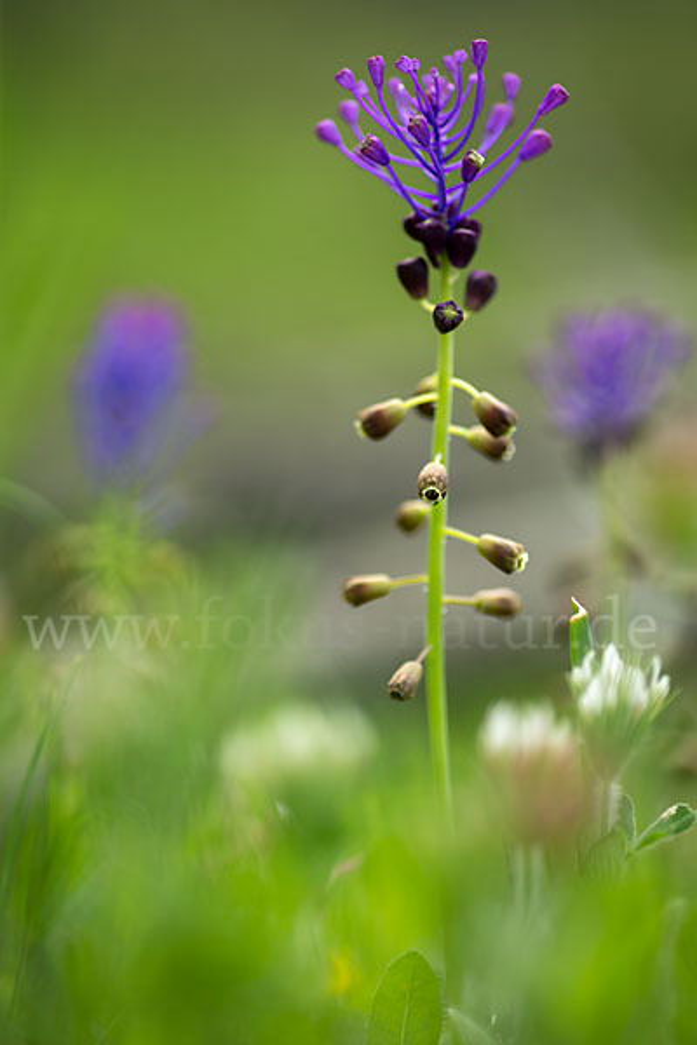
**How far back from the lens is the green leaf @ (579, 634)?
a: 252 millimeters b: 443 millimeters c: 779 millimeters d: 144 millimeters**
a

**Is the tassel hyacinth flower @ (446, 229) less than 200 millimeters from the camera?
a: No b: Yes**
a

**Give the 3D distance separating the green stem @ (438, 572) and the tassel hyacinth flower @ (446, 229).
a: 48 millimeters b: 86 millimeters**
a

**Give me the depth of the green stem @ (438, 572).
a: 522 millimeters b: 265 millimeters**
b

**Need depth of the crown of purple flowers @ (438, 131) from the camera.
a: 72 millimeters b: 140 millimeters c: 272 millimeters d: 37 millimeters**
c

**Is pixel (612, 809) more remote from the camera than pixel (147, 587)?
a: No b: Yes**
a

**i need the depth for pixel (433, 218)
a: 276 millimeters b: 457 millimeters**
a

